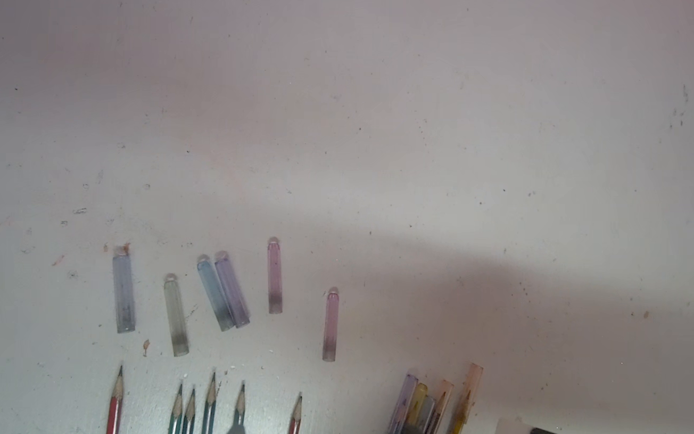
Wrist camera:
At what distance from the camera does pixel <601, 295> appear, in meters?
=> 0.363 meters
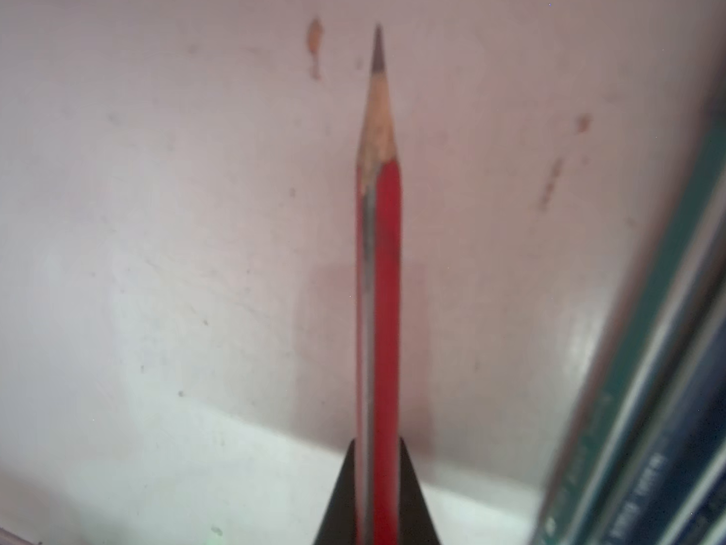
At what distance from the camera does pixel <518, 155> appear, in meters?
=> 0.065 meters
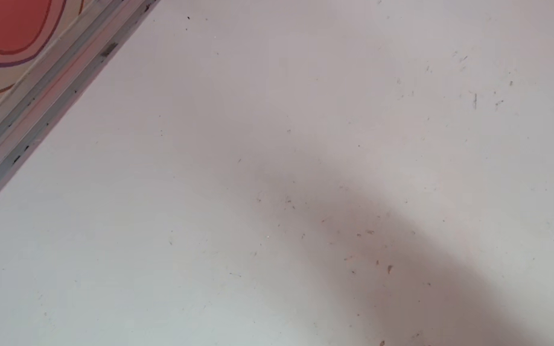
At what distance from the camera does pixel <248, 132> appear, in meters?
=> 0.369 meters
